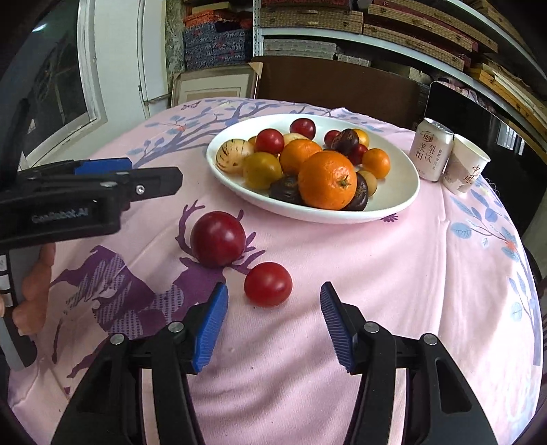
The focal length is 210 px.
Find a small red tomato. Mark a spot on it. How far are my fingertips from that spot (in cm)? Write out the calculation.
Where the fingertips would meet: at (276, 291), depth ≈ 12.9 cm
Small red tomato: at (268, 283), depth ≈ 12.3 cm
Forward = object depth − fingertip depth = 12.3 − 12.9 = -0.6 cm
Right of the fingertips ≈ -0.5 cm
Down from the fingertips ≈ -0.7 cm
Total distance = √(forward² + right² + down²) = √((-0.6)² + (-0.5)² + (-0.7)²) = 1.0 cm
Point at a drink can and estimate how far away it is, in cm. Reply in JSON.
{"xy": [434, 139], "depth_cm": 21.2}
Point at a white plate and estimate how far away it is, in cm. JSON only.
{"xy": [396, 193], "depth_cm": 19.8}
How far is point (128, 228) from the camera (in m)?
0.18
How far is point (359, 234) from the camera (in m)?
0.18
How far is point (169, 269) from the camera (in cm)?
15.2
